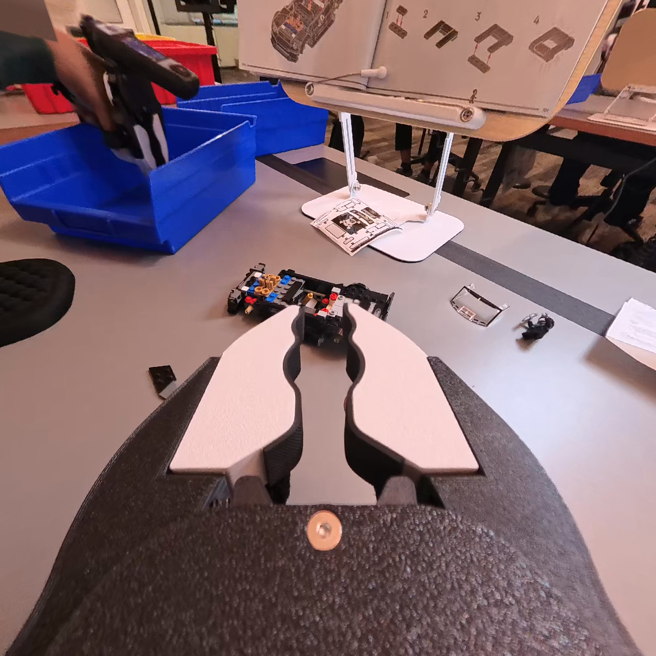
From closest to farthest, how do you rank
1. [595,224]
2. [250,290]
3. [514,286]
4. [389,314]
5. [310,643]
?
[310,643]
[250,290]
[389,314]
[514,286]
[595,224]

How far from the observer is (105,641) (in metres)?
0.038

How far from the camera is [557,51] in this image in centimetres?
24.9

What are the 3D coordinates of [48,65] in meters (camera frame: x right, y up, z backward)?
(-0.334, 0.312, -0.341)

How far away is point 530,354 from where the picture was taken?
0.934ft

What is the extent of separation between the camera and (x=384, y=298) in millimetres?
292

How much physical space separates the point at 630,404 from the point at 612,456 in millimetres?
64

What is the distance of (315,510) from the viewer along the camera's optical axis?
0.052m

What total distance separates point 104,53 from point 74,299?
0.305 m

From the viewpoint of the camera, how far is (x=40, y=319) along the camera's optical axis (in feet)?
0.896

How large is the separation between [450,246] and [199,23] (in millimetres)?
6493

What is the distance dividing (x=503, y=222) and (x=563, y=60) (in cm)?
25.0

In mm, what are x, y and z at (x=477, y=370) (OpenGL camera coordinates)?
(137, -40, -268)

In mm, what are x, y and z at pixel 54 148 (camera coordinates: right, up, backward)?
(-367, 240, -384)

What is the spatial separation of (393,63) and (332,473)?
397 millimetres

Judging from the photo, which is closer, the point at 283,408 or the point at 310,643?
the point at 310,643

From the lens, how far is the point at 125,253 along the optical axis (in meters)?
0.372

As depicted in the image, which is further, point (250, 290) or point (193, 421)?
point (250, 290)

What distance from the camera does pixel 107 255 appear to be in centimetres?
36.8

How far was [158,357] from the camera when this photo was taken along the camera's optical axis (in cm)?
26.2

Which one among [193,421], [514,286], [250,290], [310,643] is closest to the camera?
[310,643]

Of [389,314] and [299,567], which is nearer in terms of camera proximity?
[299,567]

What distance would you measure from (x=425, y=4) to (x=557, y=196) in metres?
2.166
